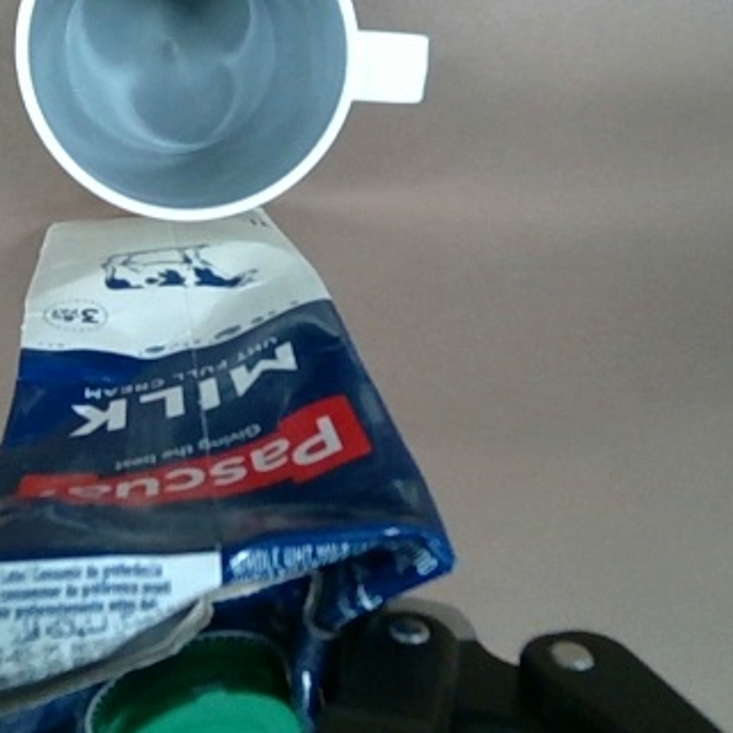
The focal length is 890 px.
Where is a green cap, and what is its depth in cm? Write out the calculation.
Pixel: (198, 724)
Opposite edges: (90, 716), (296, 716)
Apparent size = 296 - 90 = 206 px
True size ≈ 2.8 cm
Distance = focal length × true size / apparent size = 890 × 2.8 / 206 = 12.1 cm
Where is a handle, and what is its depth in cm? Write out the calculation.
Pixel: (385, 65)
Opposite edges: (388, 33), (388, 101)
Apparent size = 101 - 33 = 68 px
True size ≈ 1.8 cm
Distance = focal length × true size / apparent size = 890 × 1.8 / 68 = 23.6 cm
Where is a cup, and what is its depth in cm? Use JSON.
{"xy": [198, 60], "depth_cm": 30.7}
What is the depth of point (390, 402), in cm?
34.8
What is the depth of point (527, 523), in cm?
37.1
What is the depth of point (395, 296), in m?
0.337
